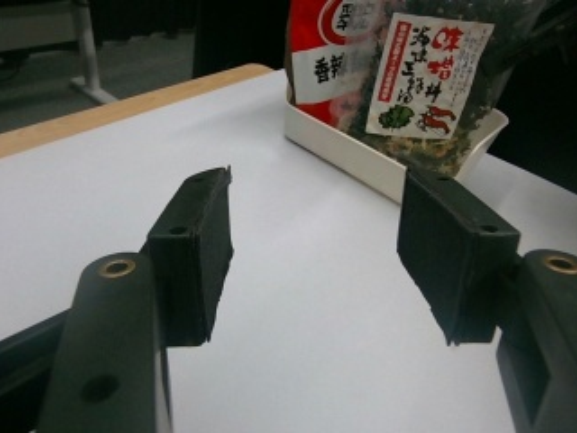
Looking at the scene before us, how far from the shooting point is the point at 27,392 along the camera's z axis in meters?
0.063

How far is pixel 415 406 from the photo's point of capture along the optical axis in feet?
0.859

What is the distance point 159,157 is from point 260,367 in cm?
26.1

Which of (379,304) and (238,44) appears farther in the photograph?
(238,44)

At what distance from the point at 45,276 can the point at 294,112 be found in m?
0.305

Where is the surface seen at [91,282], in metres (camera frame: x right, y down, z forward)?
(-0.036, 0.012, 0.071)

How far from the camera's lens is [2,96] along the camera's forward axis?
1662mm

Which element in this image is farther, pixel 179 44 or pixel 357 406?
pixel 179 44

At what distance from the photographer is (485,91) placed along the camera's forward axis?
397 mm

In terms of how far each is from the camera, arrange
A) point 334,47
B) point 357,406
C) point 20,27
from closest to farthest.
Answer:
1. point 357,406
2. point 334,47
3. point 20,27

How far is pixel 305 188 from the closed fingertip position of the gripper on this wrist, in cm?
32.2

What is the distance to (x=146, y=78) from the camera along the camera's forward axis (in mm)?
2005

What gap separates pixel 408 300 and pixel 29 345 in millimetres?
308

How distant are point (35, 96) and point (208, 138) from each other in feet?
5.424

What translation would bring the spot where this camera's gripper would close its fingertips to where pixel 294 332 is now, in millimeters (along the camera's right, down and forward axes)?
(-1, 90, 181)

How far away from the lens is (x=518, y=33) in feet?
1.221

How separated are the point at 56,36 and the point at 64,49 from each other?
50.5 cm

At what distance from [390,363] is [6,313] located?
26.6cm

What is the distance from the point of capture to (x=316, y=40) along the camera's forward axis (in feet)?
1.392

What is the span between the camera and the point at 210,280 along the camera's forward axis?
88mm

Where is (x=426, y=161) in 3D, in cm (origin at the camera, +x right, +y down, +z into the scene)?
(15.4, -6.1, 43.6)

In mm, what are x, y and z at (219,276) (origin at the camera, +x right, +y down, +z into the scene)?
(-17, 15, 97)

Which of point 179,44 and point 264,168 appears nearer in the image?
point 264,168

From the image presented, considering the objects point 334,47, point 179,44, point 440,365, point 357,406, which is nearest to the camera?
point 357,406

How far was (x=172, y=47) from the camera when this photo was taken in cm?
237.6

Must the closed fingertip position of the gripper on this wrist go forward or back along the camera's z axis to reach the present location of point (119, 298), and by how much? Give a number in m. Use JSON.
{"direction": "back", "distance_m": 0.041}

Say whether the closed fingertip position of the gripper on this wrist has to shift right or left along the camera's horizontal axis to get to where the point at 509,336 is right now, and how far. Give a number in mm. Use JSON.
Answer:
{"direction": "right", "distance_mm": 38}
